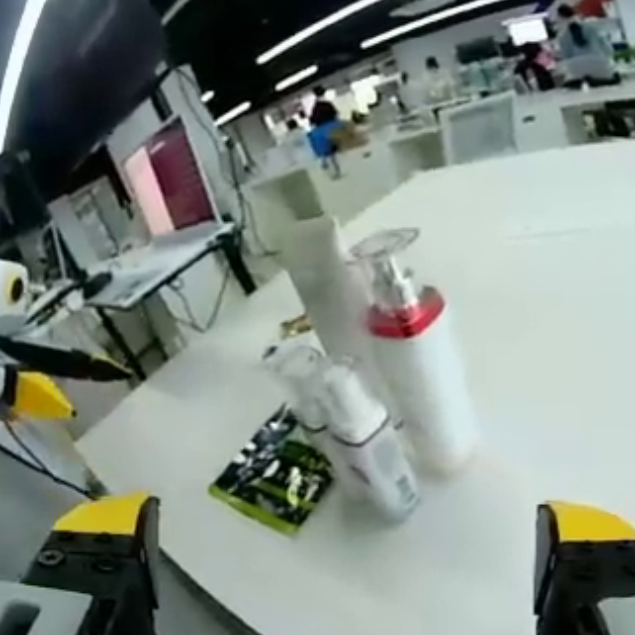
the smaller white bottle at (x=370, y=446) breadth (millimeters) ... 34
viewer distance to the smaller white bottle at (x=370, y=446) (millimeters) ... 218
